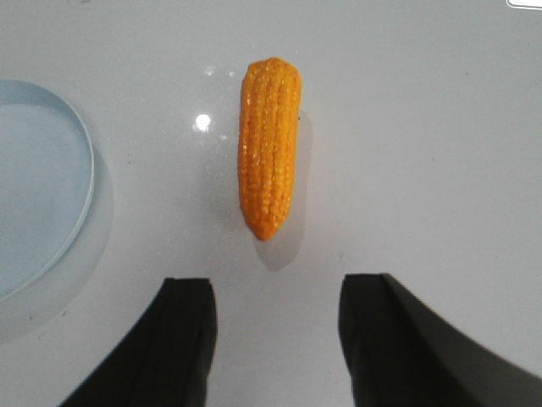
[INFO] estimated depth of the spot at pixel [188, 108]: 0.352 metres
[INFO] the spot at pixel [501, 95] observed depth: 0.346 metres
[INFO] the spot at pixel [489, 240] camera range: 0.305 metres
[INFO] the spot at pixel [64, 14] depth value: 0.392 metres
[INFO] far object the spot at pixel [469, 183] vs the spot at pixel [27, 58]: The spot at pixel [27, 58]
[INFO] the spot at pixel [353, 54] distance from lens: 0.366 metres
